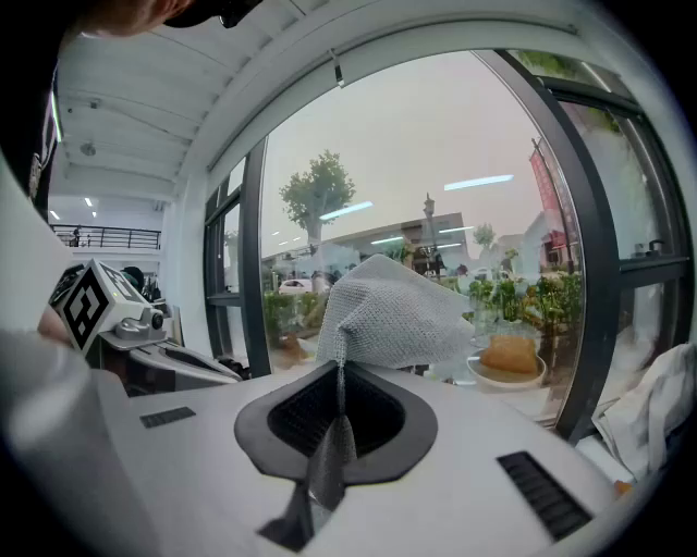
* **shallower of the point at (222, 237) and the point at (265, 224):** The point at (265, 224)
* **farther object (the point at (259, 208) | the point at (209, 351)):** The point at (209, 351)
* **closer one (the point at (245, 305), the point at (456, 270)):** The point at (456, 270)
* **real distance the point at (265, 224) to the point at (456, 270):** 119 cm
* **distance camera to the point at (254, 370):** 91 cm
